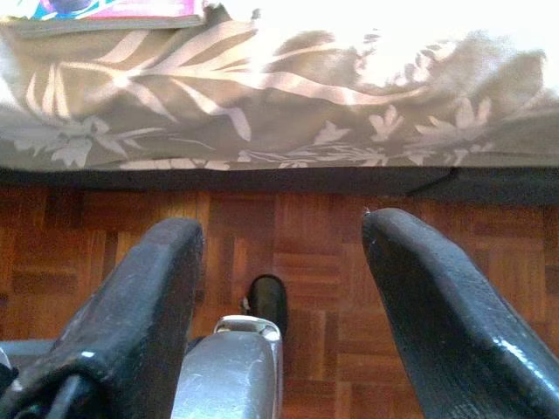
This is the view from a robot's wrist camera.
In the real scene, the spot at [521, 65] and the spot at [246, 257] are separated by 55.5 cm, point to point.
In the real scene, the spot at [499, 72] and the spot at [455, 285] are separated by 29.5 cm, point to point.
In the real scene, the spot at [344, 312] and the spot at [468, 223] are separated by 31.7 cm, point to point.
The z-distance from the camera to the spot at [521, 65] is 27.9 cm.
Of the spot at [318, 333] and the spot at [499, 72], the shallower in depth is the spot at [499, 72].
